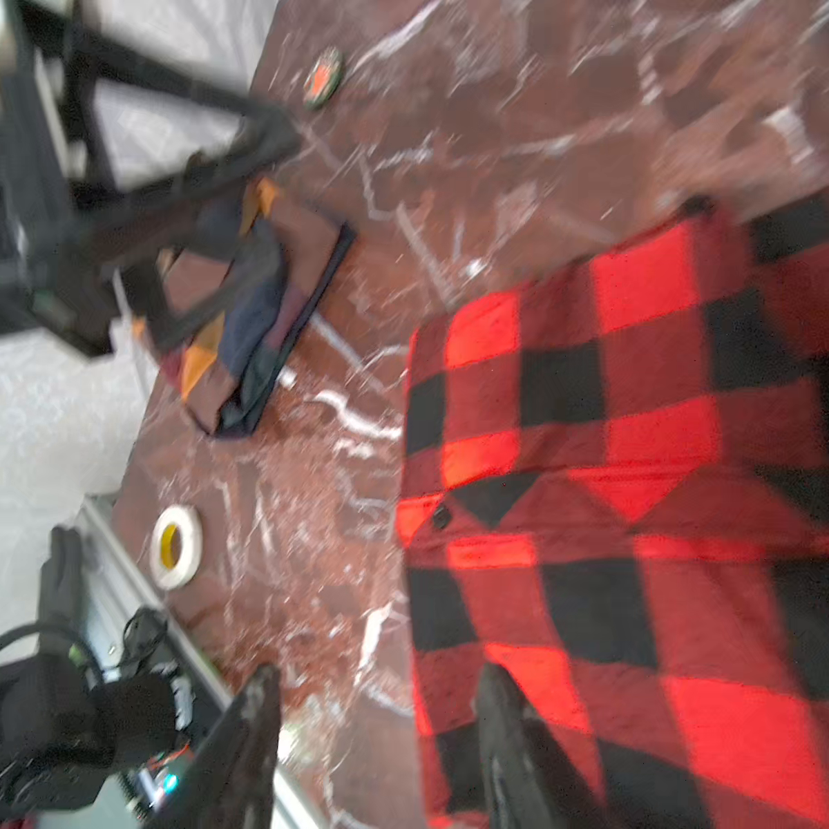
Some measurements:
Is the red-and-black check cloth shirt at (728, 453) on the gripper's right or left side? Right for the red-and-black check cloth shirt at (728, 453).
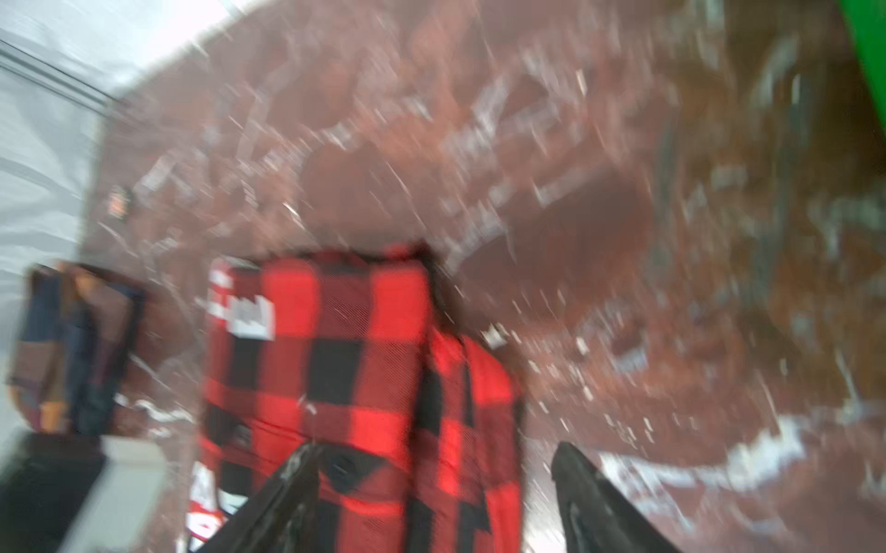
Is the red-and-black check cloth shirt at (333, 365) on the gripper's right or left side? Left for the red-and-black check cloth shirt at (333, 365).
